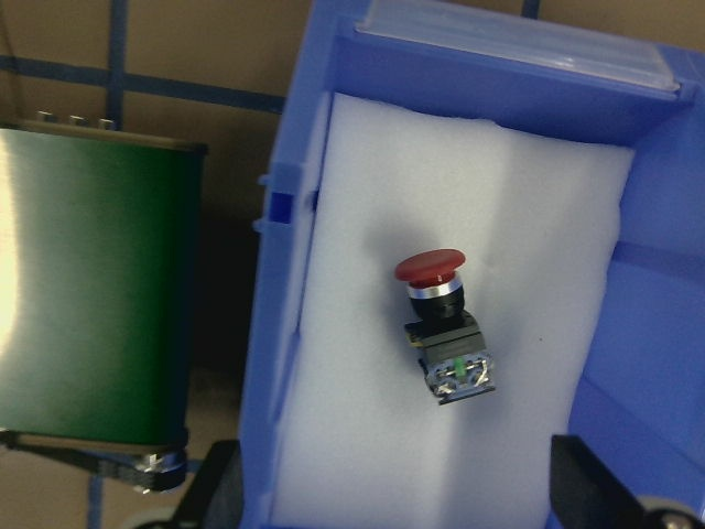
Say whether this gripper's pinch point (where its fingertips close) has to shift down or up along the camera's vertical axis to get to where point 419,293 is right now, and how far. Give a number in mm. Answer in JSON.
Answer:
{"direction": "up", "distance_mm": 42}

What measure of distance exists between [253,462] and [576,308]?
0.748ft

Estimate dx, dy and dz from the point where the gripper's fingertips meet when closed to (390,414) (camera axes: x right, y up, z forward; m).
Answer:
(0.010, -0.032, 0.146)

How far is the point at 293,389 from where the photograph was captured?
0.987ft

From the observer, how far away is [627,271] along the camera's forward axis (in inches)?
11.02

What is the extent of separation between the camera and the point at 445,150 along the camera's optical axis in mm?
281

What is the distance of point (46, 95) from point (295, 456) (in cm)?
25.9

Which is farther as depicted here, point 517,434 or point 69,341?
point 517,434

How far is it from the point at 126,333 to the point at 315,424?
0.12 meters

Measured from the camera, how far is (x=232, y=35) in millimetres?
298

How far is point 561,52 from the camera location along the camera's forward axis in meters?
0.24

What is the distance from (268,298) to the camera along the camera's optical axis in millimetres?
182

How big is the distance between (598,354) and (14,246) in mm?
313

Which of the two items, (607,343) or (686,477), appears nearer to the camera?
(686,477)

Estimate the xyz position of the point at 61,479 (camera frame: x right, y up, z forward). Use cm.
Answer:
(-19.6, -14.4, 34.0)

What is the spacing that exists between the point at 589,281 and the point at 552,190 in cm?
5.8

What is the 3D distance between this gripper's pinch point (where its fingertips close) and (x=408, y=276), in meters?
0.12

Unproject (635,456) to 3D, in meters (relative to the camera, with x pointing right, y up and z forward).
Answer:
(0.138, -0.095, 0.252)

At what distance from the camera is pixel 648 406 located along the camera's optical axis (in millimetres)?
249

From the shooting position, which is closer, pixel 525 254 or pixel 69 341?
pixel 69 341

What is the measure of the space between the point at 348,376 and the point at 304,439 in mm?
47

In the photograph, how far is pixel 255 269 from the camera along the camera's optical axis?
32.0 cm

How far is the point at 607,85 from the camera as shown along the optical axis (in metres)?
0.24

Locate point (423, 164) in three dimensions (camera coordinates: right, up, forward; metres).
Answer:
(0.038, 0.055, 0.282)

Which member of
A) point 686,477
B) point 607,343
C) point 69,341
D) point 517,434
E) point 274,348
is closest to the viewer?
point 274,348

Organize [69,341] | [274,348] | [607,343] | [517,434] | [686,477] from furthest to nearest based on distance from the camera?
[517,434]
[607,343]
[69,341]
[686,477]
[274,348]

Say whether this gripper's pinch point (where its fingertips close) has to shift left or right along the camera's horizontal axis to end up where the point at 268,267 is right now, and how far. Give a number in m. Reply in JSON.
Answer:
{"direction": "left", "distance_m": 0.042}
